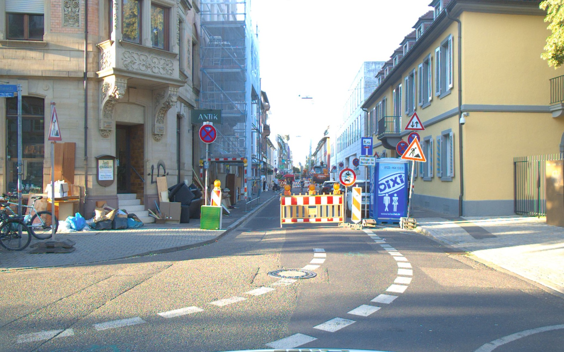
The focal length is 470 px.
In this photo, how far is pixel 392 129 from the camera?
3278cm

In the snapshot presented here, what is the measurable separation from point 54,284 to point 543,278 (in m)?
7.68

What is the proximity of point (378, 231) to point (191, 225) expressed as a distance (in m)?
6.05

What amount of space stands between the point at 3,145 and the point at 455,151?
1638cm

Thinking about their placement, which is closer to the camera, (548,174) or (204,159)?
(548,174)

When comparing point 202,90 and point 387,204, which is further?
point 202,90

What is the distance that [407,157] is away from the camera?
1587 cm

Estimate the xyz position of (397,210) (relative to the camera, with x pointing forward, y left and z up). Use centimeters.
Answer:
(1687, -395, -126)

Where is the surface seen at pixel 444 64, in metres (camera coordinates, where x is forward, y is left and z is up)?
(21.17, -7.02, 4.61)

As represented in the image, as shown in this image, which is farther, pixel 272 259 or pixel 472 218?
pixel 472 218

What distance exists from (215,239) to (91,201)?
4.88 meters

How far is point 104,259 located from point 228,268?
2737 mm

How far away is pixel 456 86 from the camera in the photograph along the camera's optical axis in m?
19.1

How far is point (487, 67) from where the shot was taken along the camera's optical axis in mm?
18429

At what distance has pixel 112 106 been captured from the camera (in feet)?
49.5

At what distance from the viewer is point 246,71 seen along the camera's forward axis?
73.2 feet

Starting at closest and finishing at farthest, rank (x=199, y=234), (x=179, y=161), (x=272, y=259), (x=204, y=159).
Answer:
(x=272, y=259) < (x=199, y=234) < (x=179, y=161) < (x=204, y=159)

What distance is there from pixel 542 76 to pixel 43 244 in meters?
18.3

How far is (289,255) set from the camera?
31.5ft

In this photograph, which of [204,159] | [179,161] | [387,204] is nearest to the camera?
[387,204]

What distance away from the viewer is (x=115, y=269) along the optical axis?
27.6ft

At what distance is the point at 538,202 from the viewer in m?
18.7

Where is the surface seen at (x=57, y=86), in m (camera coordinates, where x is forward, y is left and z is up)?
(14.74, 7.12, 2.58)
